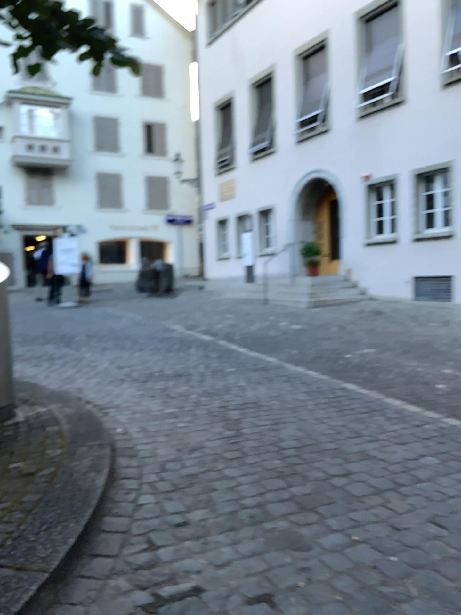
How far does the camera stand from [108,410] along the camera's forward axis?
410 cm

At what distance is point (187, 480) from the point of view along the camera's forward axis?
2.96 meters

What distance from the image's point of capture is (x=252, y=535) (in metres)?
2.40

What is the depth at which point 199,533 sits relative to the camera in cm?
240

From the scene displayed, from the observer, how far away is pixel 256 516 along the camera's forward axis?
259cm

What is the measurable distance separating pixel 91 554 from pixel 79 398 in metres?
2.24

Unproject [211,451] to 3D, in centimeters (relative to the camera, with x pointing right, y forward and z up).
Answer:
(-12, 344, -99)

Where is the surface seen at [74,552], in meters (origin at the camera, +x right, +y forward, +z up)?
(-0.63, 2.13, -1.03)

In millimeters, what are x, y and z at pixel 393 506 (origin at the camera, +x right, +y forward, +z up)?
(864, 2744, -1083)

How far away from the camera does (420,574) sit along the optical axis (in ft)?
7.09

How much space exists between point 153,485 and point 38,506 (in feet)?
2.19

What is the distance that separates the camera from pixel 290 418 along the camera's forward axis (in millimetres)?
4277

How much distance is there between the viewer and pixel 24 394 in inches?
167

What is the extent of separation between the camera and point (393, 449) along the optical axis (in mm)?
3637

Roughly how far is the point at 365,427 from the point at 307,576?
2135mm
